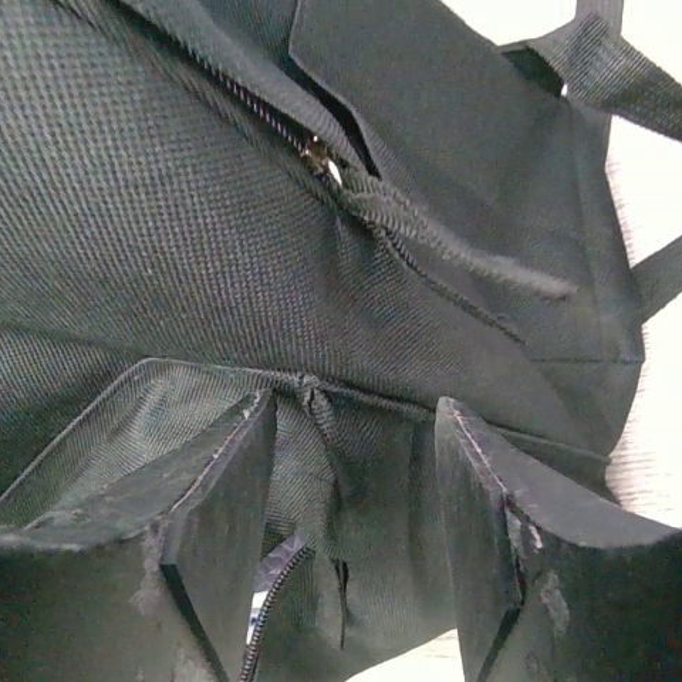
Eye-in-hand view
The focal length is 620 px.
- Please estimate how far the strap at (601, 60) lies ahead of the gripper tips along its pointing axis.
- Close to 16.0 centimetres.
- You're trying to reach the zipper at (304, 553). Move left or right?
- The answer is left.
- Report the distance the bag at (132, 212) lies ahead of the fingertips along the gripper's heading.
- 0.5 centimetres ahead.
- Does the bag sit on the left-hand side of the gripper in this picture? Return a boolean.
- True
- Determine whether the gripper is lined up with the strap at (601, 60) to a tolerance of 5 centimetres. Return a boolean.
- False
